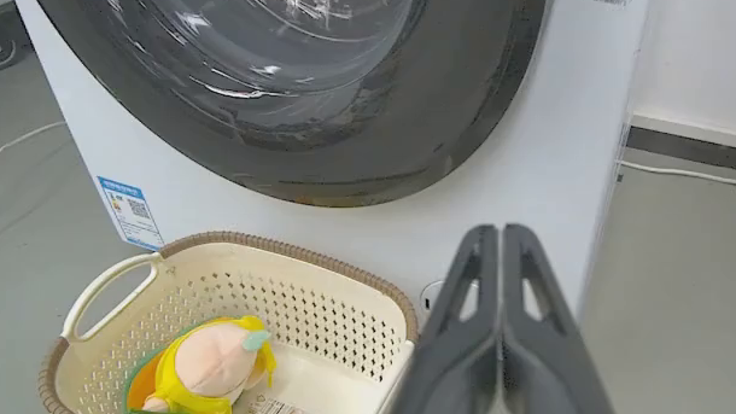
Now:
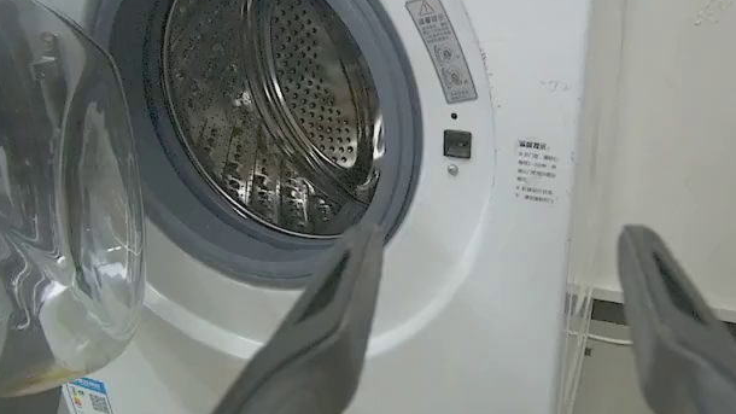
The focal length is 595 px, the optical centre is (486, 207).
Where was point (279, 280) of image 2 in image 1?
[313, 88]
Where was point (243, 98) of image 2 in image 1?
out of view
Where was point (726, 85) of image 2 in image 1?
out of view
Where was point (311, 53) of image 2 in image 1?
out of view
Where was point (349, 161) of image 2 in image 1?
out of view
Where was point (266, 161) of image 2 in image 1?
out of view
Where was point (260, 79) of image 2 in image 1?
out of view
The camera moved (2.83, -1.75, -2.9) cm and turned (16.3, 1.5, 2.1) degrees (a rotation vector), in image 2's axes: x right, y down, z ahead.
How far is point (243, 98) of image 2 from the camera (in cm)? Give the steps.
In image 1: out of view, so can't triangulate
Depth ≈ 74.0 cm
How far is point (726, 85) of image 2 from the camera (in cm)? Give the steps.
In image 1: out of view, so can't triangulate
Depth ≈ 87.7 cm
